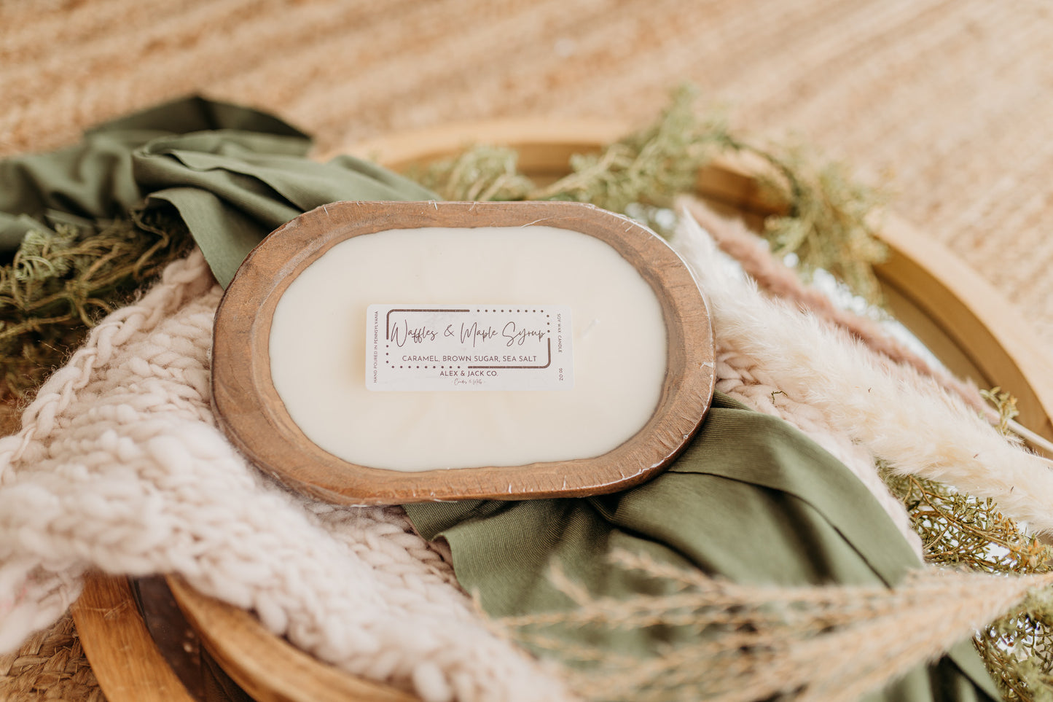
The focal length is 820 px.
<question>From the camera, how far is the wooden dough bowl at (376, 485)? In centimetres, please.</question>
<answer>37.8 centimetres</answer>
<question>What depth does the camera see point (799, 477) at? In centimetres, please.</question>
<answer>37.8 centimetres</answer>
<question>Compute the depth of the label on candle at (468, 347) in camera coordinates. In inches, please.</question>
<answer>16.3 inches</answer>
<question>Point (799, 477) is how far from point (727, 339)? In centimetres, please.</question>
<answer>8.7 centimetres</answer>
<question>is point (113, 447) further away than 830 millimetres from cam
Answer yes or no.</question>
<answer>no</answer>
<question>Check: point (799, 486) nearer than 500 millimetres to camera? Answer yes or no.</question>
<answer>yes</answer>
